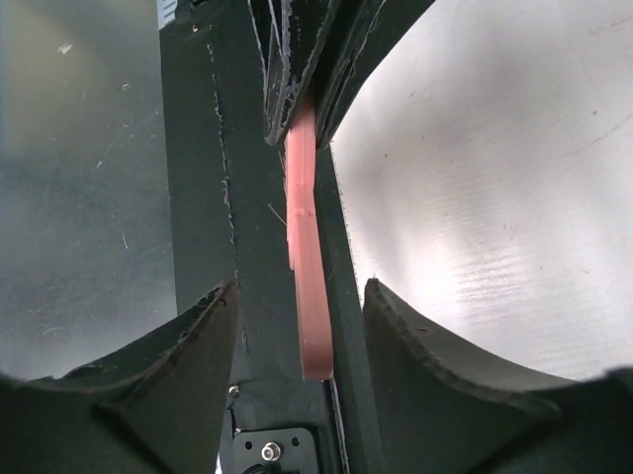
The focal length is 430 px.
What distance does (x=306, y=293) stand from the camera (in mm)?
132

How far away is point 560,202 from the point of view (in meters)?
0.27

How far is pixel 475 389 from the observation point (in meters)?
0.06

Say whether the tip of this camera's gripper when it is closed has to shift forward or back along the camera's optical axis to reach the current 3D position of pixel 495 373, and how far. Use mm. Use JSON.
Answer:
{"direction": "back", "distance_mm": 70}

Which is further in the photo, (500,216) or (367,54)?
(500,216)

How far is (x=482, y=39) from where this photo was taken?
0.31 meters

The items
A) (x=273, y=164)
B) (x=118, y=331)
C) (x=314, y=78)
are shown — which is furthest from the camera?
(x=118, y=331)

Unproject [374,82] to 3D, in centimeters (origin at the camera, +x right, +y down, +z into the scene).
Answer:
(4.5, -12.1, 33.7)

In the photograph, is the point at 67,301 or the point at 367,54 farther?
the point at 67,301

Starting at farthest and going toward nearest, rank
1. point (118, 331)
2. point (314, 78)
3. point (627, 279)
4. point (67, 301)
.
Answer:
1. point (67, 301)
2. point (118, 331)
3. point (627, 279)
4. point (314, 78)

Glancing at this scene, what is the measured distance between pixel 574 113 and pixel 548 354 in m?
0.15

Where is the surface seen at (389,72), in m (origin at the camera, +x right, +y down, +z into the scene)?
(0.056, -0.128, 0.333)

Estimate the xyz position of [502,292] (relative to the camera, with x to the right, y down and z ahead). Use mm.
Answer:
(117, 35, 271)

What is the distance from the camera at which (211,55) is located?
416 mm

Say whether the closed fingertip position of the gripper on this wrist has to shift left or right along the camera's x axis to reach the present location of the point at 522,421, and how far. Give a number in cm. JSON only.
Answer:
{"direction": "right", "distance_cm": 2.8}

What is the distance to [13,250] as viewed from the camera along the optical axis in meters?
0.49

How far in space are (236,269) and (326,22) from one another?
0.849ft

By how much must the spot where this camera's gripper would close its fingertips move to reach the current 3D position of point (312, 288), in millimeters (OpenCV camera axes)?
(4, -3, -15)

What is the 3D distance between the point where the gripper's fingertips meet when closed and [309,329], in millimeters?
27

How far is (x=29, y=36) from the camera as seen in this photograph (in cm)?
56.9

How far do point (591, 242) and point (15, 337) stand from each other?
0.55 metres

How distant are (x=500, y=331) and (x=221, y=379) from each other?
207mm

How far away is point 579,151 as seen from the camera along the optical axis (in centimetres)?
26.9

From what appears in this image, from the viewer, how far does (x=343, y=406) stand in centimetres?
30.2

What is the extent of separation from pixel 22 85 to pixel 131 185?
28.1 centimetres

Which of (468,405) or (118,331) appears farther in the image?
(118,331)

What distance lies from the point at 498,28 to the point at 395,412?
0.992 feet
